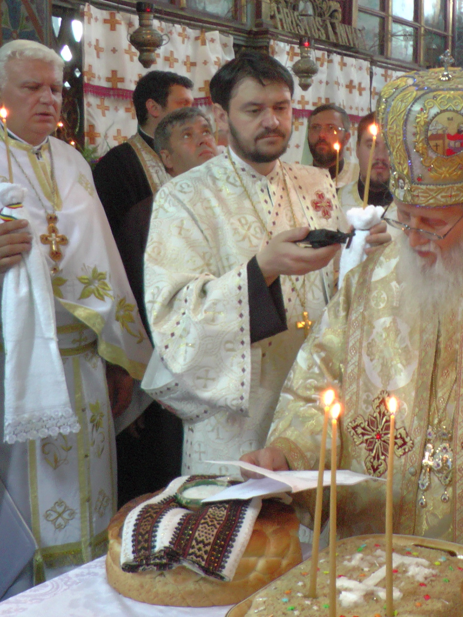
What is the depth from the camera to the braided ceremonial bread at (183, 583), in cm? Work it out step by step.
Edge pixels: (108, 545), (301, 558)
True size parallel to the image plane ≈ 35.9 cm
Apparent size = √((301 - 108)² + (558 - 545)²) = 193 px
Focal length ≈ 880 px
Distance = focal length × true size / apparent size = 880 × 35.9 / 193 = 163.7 cm
